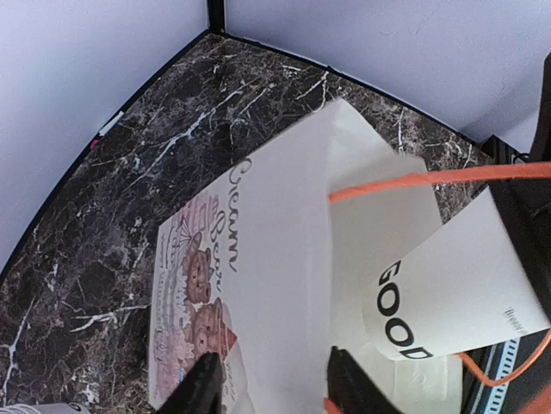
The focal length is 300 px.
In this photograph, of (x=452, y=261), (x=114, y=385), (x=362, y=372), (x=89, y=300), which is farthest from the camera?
(x=89, y=300)

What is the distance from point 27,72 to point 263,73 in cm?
42.5

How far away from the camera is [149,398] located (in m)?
0.303

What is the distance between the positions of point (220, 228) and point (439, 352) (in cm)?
15.0

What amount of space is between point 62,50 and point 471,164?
753 millimetres

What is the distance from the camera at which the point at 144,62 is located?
20.07 inches

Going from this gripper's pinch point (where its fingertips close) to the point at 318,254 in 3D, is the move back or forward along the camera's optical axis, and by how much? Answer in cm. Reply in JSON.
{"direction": "forward", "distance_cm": 2.4}

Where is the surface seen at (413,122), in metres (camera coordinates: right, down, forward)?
(0.289, -0.171, 0.523)

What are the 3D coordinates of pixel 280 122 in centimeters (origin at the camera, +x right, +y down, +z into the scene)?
(2.1, -14.7, 49.5)

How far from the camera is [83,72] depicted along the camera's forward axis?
0.390m

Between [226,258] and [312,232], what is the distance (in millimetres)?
64

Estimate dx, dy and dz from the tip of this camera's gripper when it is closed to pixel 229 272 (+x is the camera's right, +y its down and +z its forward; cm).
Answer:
(-2.4, -1.8, 6.9)

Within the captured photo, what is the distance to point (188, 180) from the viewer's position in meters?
0.439

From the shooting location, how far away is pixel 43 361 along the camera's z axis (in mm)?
306

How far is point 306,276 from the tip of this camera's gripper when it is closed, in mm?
39

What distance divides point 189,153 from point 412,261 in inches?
15.53

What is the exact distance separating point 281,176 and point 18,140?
1.410 ft

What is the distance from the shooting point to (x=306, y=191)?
0.135m

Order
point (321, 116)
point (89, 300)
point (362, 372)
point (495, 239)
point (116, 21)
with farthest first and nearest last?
point (116, 21) > point (89, 300) > point (321, 116) > point (495, 239) > point (362, 372)

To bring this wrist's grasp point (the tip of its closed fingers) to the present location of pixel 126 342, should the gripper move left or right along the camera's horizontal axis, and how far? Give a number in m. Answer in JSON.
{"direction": "left", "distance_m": 0.191}

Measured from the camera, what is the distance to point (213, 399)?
80 millimetres

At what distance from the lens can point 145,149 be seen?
1.505 feet

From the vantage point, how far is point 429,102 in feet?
1.877

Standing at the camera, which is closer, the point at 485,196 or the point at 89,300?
the point at 485,196

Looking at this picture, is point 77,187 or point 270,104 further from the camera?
point 270,104

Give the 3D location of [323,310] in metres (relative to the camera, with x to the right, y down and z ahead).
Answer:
(0.020, 0.038, 0.104)
